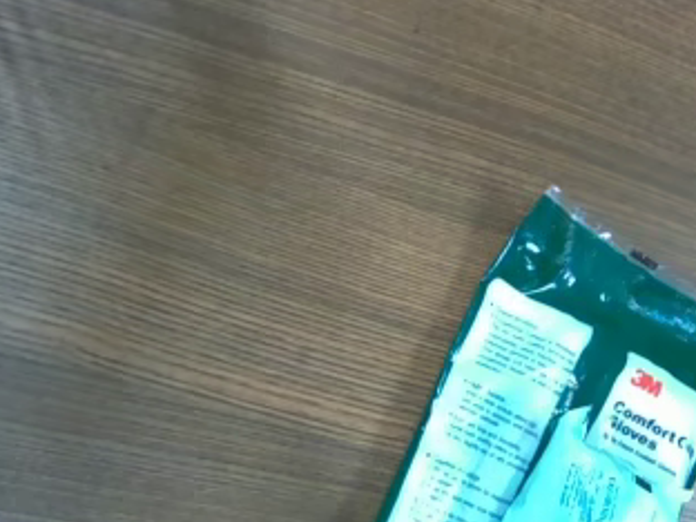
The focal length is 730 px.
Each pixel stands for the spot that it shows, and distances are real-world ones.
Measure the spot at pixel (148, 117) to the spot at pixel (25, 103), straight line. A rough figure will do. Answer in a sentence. It's about 44 millimetres.
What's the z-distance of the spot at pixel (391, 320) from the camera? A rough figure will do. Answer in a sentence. I'd estimate 303 millimetres.
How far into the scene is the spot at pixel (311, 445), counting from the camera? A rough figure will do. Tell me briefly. Looks like 293 millimetres.
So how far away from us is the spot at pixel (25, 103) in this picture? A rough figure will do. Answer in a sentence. It's roughly 282 millimetres from the lens.
